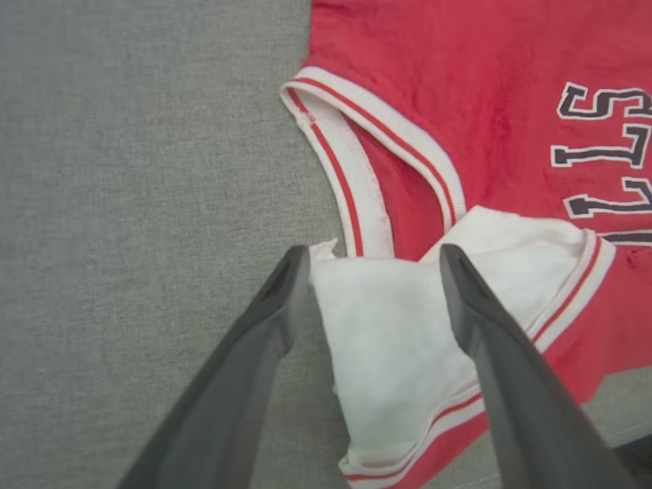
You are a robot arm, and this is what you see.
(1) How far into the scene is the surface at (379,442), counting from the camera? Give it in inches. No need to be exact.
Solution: around 5 inches
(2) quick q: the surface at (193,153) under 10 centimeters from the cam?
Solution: no
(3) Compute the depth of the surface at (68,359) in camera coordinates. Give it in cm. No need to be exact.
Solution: around 15 centimeters
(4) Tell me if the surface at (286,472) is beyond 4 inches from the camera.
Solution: yes
